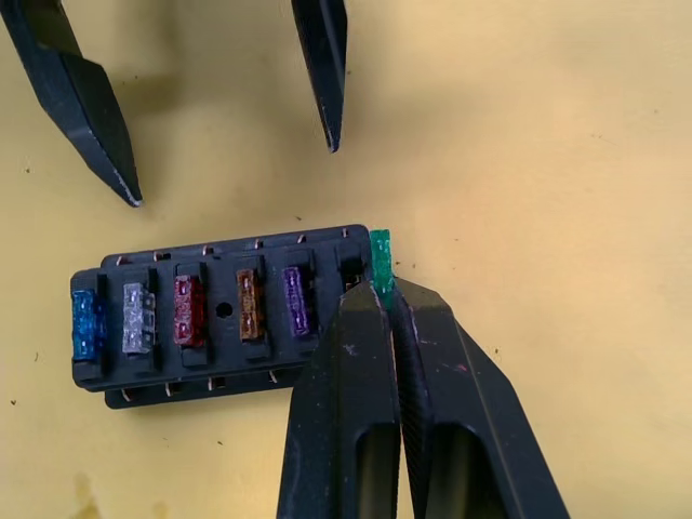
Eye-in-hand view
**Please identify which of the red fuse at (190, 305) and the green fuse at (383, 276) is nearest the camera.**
The green fuse.

